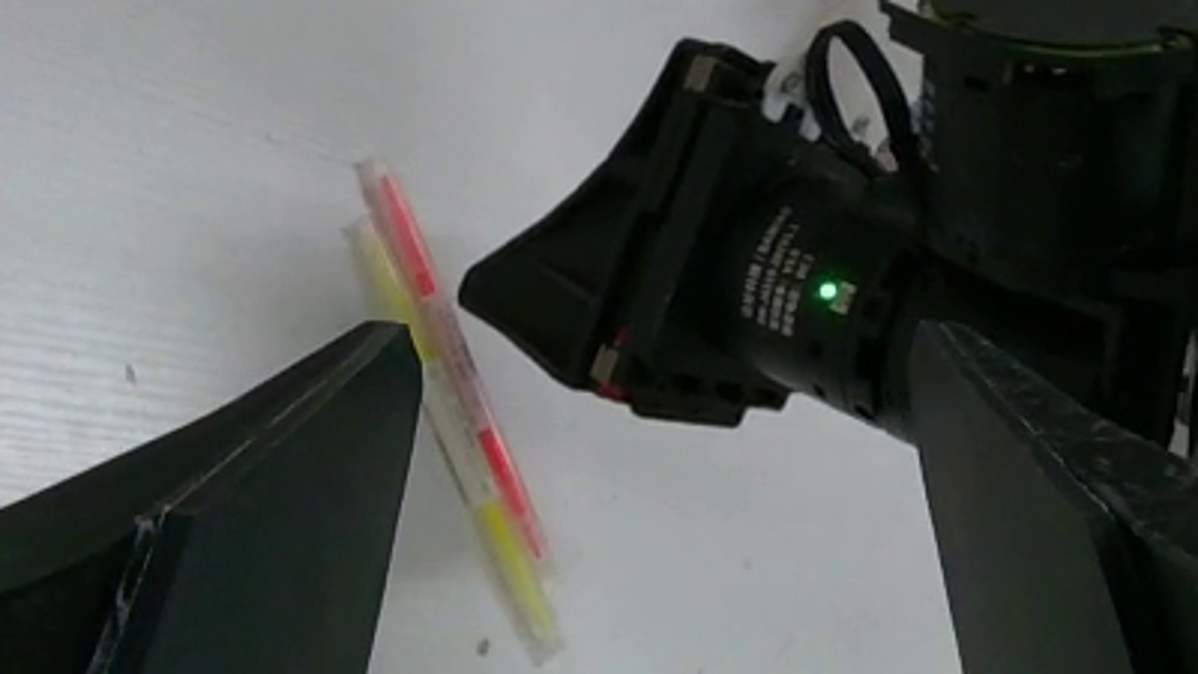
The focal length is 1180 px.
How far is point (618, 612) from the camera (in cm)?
39.6
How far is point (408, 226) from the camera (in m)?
0.392
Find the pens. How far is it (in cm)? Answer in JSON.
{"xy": [450, 414], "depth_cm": 37.5}
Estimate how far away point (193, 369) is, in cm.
32.3
